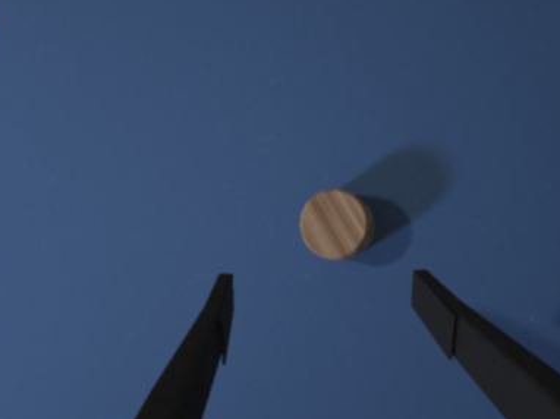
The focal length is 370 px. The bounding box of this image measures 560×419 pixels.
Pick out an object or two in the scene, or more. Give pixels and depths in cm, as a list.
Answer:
- cylinder (336, 224): 20.9 cm

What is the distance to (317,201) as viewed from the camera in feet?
0.705

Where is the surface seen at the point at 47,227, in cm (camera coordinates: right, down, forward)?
(-21.2, 1.5, 33.3)

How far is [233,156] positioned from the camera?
265mm

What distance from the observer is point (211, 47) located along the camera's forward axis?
282mm

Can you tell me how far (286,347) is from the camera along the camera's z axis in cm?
23.7

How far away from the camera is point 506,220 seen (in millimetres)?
198

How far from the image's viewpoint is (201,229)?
10.60 inches

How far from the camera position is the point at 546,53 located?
196 millimetres

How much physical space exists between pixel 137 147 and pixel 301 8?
0.169m

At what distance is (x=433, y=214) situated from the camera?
8.32 inches

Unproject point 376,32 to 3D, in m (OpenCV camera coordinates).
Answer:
(0.061, -0.114, 0.232)

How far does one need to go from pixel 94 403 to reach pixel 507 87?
0.353 metres
